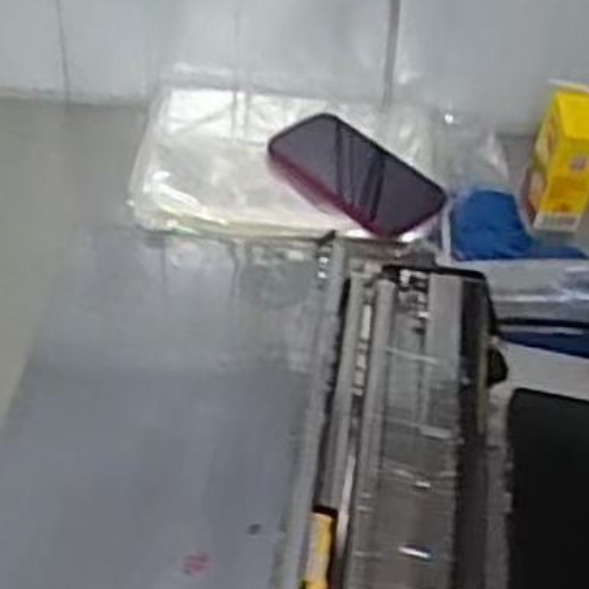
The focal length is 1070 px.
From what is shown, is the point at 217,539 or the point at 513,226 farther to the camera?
the point at 513,226

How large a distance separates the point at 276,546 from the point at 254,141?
0.534 metres

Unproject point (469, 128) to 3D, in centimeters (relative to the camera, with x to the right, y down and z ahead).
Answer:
(16.9, -15.9, 106.8)

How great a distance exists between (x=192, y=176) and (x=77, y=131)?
0.189m

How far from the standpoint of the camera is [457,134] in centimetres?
104.5

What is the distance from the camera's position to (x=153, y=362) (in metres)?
0.629

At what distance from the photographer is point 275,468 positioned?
1.964 feet

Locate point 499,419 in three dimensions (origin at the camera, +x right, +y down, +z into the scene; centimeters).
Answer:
(13.1, 8.1, 69.4)

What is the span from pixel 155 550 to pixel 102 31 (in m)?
0.685

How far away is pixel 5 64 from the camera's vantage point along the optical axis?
1.125 m

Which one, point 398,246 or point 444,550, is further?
point 398,246

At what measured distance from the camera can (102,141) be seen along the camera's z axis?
1.099 metres

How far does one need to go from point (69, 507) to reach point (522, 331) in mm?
421

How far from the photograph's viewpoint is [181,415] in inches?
24.13

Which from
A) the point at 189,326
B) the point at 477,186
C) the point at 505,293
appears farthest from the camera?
the point at 477,186

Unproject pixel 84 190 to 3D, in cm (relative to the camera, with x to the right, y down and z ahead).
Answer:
(-20.5, -10.1, 105.1)

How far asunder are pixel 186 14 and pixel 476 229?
36.8 cm

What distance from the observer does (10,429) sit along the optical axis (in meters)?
0.606

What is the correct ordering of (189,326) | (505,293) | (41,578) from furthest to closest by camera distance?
(505,293) > (189,326) > (41,578)

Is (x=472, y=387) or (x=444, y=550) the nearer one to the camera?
(x=444, y=550)

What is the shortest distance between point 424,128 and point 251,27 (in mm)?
203

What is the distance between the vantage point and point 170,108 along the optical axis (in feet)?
3.401

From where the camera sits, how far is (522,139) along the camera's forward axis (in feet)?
3.621
